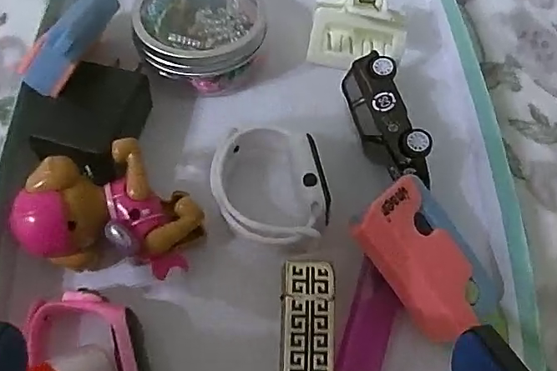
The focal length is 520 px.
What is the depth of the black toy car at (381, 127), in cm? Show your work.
Real size: about 2.5 cm
Endpoints: (359, 138), (408, 115)
Apparent size = sqrt((408 - 359)^2 + (138 - 115)^2) = 54 px
Distance from the camera = focal length * real size / apparent size = 520 * 2.5 / 54 = 24.1 cm
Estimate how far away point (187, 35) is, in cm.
24.7
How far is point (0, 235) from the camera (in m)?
0.206
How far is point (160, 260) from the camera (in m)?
0.208
